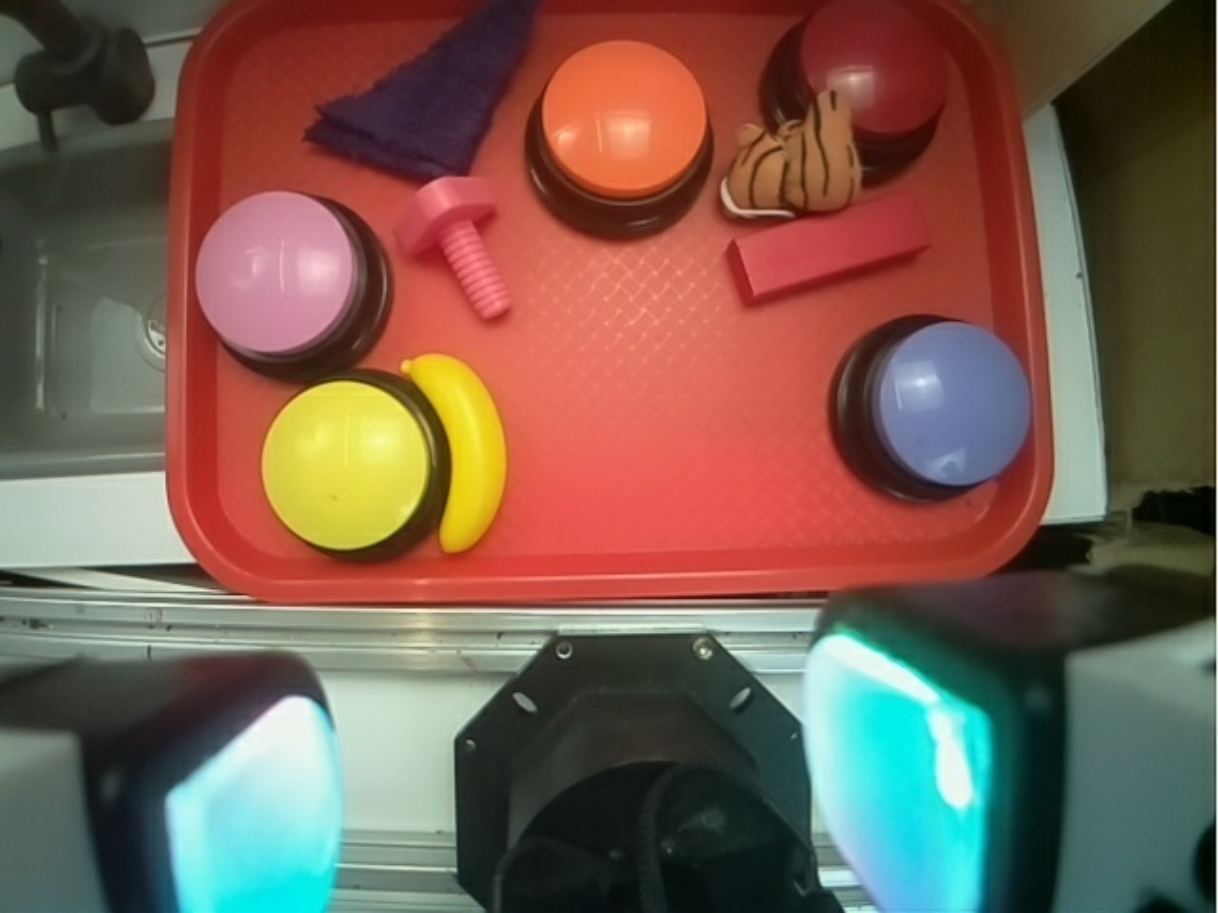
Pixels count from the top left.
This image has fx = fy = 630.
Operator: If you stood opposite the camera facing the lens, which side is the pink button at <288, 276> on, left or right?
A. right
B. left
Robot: A. right
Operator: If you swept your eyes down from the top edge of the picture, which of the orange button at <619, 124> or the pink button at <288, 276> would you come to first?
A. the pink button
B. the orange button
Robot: B. the orange button
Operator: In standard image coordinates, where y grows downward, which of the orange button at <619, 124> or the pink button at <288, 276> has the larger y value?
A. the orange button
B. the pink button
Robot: B. the pink button
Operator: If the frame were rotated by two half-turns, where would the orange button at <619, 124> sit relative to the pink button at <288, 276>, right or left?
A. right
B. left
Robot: A. right
